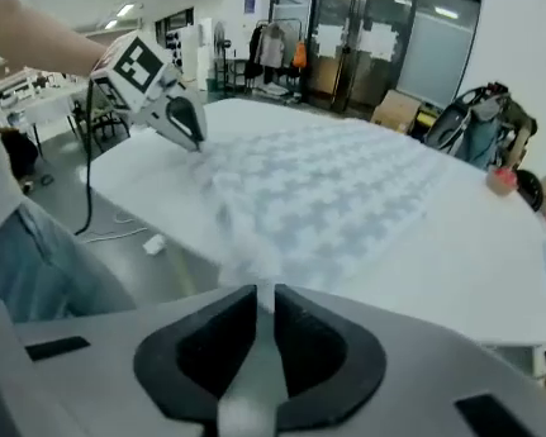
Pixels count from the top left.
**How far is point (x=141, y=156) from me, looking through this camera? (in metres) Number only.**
0.310

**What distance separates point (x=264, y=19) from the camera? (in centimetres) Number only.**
257.3

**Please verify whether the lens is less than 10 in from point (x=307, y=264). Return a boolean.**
True

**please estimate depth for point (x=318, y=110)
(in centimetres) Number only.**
318.0

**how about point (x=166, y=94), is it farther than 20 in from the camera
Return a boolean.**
False

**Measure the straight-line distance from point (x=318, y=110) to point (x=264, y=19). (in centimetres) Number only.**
222.5

